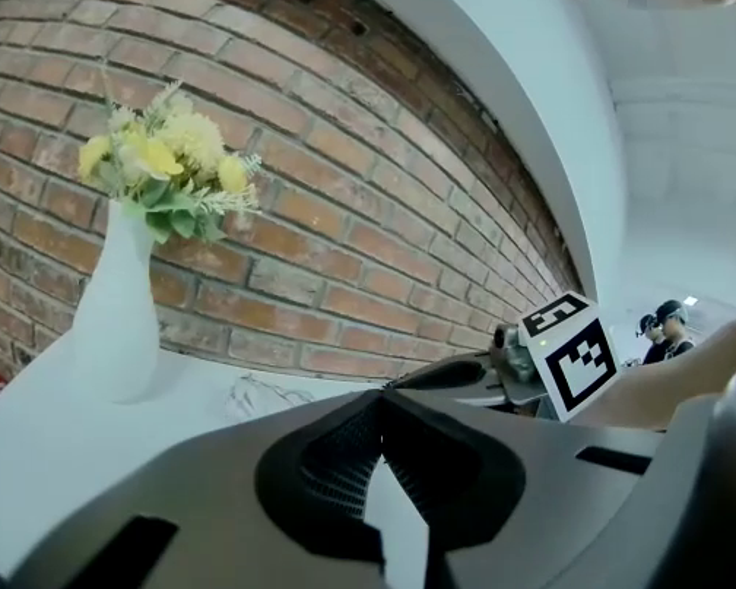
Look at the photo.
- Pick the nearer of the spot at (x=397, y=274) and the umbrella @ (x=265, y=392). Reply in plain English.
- From the camera's viewpoint, the closer of the spot at (x=397, y=274) and the umbrella @ (x=265, y=392) is the umbrella @ (x=265, y=392).
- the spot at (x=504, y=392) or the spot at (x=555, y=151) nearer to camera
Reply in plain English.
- For the spot at (x=504, y=392) versus the spot at (x=555, y=151), closer to the camera is the spot at (x=504, y=392).
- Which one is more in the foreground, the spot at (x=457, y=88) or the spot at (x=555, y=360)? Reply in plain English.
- Between the spot at (x=457, y=88) and the spot at (x=555, y=360), the lens is nearest to the spot at (x=555, y=360).
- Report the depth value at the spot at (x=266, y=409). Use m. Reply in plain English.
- From the viewpoint of this photo, the spot at (x=266, y=409) is 0.210 m away.
